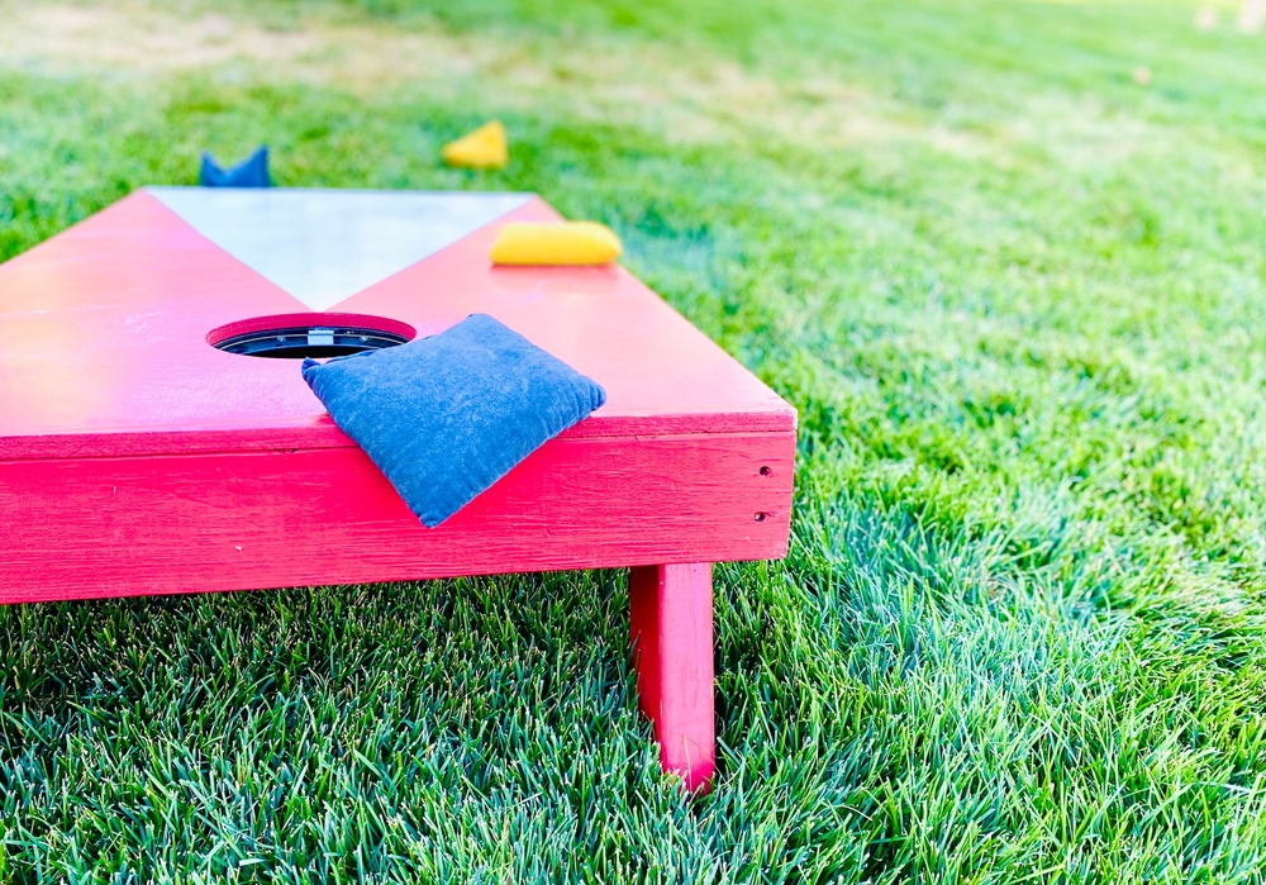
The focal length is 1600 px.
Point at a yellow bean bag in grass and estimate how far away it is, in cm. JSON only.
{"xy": [556, 243], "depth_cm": 161.8}
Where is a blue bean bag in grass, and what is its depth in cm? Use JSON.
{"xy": [452, 408], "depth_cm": 112.9}
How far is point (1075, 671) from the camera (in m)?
1.352
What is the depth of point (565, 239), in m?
1.619
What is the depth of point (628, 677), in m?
1.336
